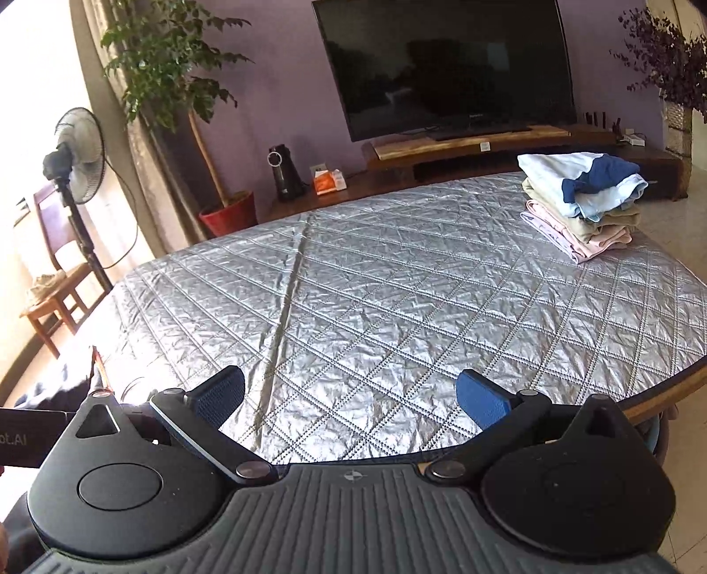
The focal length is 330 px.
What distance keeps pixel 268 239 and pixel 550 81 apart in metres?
1.38

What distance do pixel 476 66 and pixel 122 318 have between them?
1486 millimetres

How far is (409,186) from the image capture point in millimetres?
1187

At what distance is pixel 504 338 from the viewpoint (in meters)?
0.33

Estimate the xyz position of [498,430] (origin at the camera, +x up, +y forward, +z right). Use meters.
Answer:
(-0.032, 0.069, 0.035)

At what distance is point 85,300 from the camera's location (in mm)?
1532

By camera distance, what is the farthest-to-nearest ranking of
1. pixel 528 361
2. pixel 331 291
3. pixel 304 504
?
pixel 331 291 → pixel 528 361 → pixel 304 504

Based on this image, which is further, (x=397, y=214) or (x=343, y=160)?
(x=343, y=160)

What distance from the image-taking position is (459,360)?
0.33 metres

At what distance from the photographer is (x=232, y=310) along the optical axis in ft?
1.71

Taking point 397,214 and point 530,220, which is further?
point 397,214

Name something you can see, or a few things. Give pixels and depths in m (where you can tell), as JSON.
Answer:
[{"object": "wooden chair", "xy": [60, 291]}, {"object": "standing fan", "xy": [75, 155]}, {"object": "silver quilted table", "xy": [398, 301], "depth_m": 0.435}, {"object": "potted plant", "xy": [225, 211], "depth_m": 1.229}, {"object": "TV", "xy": [441, 65], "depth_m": 1.046}]

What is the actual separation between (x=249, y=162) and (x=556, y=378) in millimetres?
1637

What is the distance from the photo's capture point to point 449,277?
448mm

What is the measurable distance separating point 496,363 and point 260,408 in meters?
0.26

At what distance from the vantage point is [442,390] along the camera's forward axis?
302mm

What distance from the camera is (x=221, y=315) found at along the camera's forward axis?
51.8 cm

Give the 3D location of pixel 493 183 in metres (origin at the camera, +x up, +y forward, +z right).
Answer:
(0.263, 0.691, 0.329)
